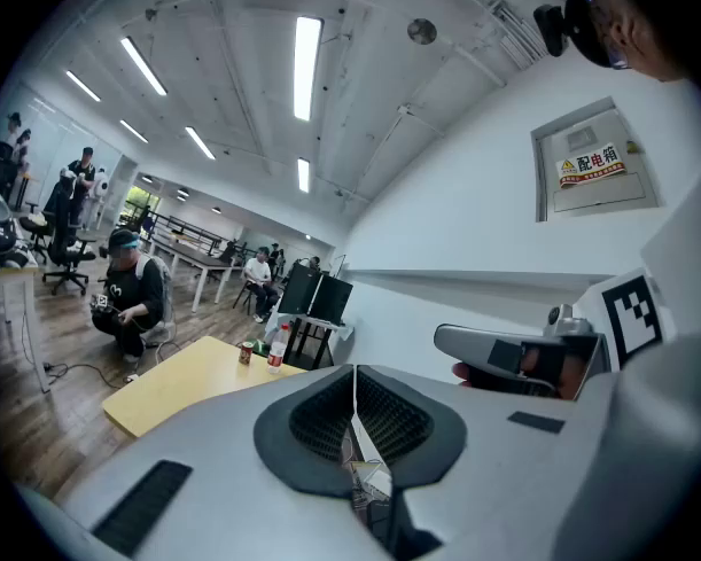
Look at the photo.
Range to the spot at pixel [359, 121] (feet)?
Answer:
From the viewpoint of this photo, the spot at pixel [359, 121] is 6.1 feet away.
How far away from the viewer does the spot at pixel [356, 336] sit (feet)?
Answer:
From the viewpoint of this photo, the spot at pixel [356, 336] is 6.5 feet away.
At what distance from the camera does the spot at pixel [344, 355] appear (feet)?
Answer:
The distance from the camera to the spot at pixel [344, 355] is 6.8 feet.
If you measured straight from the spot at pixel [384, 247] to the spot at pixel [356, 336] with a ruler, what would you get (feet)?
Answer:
The estimated distance from the spot at pixel [356, 336] to the spot at pixel [384, 247] is 3.5 feet.
